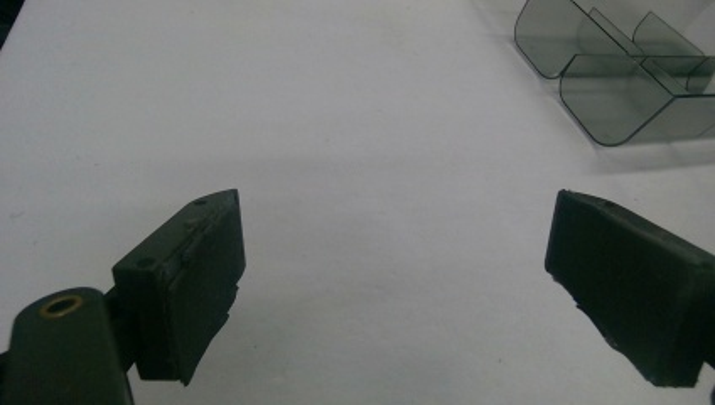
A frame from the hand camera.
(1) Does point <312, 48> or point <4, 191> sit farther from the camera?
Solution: point <312, 48>
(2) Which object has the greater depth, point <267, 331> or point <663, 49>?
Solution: point <663, 49>
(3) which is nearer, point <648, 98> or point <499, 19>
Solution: point <648, 98>
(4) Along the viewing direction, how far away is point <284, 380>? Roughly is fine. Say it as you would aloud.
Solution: twelve centimetres
